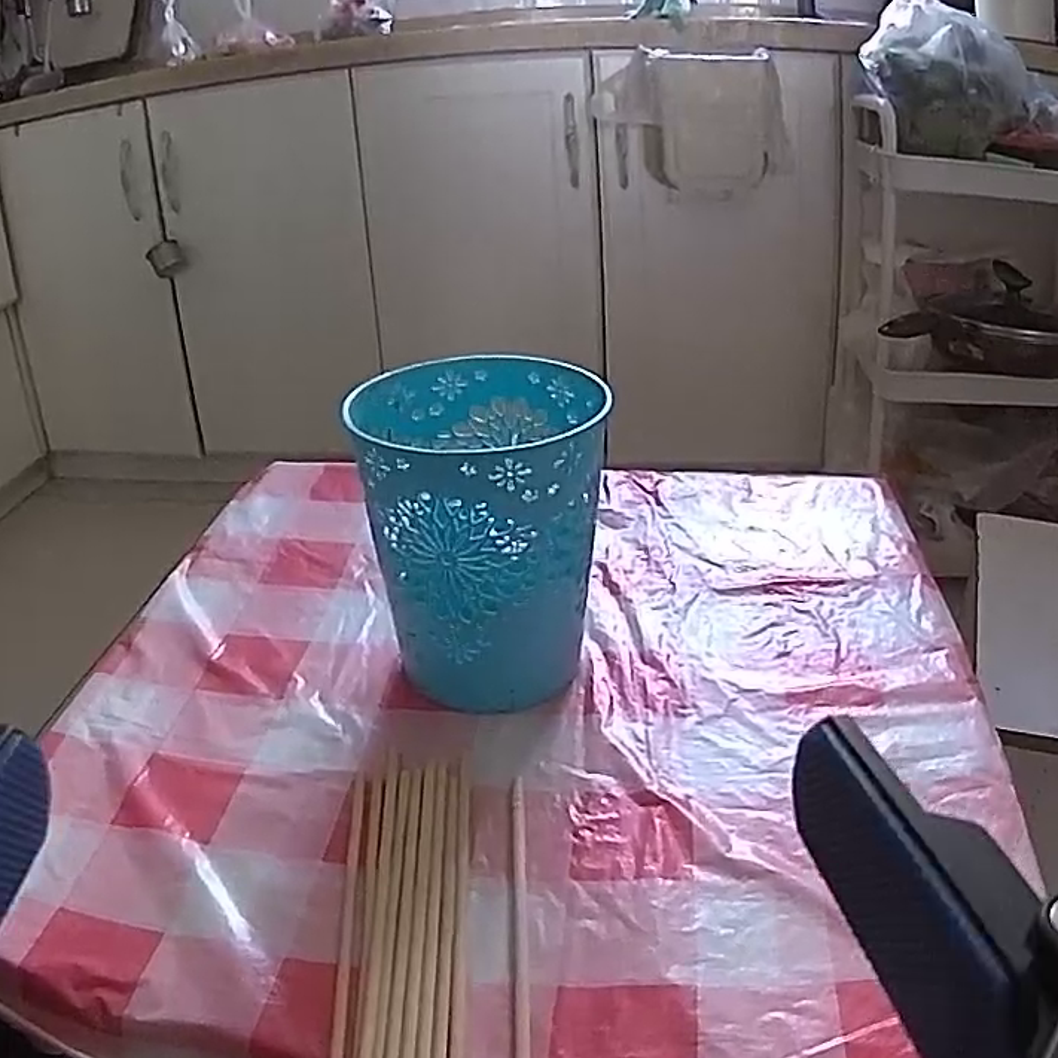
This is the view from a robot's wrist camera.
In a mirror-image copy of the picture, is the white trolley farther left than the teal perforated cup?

yes

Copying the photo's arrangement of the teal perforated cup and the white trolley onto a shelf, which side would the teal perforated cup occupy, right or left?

left

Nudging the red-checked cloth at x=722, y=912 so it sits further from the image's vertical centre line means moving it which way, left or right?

right

